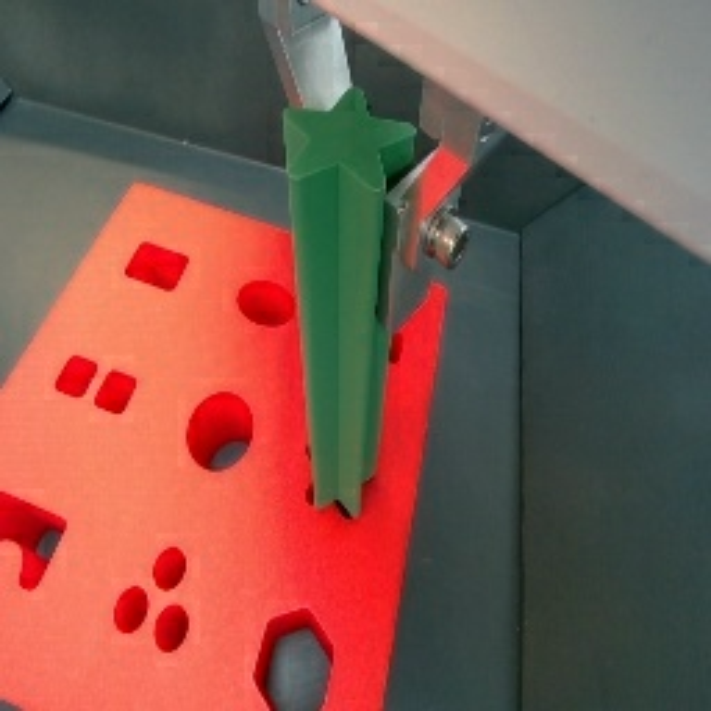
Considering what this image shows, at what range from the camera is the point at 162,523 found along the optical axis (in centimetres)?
21.3

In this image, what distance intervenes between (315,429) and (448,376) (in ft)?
0.544

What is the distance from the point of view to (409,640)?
0.804ft

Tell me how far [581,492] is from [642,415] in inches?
1.86

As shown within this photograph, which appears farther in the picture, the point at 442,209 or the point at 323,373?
the point at 323,373

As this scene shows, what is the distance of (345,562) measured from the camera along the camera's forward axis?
0.212m

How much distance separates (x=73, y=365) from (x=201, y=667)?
149 mm

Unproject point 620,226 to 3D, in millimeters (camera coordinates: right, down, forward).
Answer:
(195, -69, 306)

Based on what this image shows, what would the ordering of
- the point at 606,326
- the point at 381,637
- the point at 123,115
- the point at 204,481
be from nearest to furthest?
1. the point at 381,637
2. the point at 204,481
3. the point at 606,326
4. the point at 123,115

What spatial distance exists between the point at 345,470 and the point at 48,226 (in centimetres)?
31.1

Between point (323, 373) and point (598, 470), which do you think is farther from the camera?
point (598, 470)

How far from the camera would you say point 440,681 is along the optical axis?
0.778 feet

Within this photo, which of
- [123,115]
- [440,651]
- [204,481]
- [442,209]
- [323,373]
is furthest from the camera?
[123,115]

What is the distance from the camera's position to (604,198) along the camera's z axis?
0.327 meters

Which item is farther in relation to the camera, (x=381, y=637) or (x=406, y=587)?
(x=406, y=587)

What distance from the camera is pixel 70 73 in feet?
1.275

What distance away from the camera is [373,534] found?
8.59 inches

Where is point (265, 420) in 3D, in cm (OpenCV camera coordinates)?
(-4.5, 2.7, 23.9)

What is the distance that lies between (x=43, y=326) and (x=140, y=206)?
86 millimetres

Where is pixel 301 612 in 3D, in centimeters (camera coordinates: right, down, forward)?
(-2.2, 9.2, 20.7)

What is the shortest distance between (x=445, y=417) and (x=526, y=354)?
7.5 centimetres

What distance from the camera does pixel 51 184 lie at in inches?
14.54

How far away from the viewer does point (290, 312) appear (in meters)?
0.286
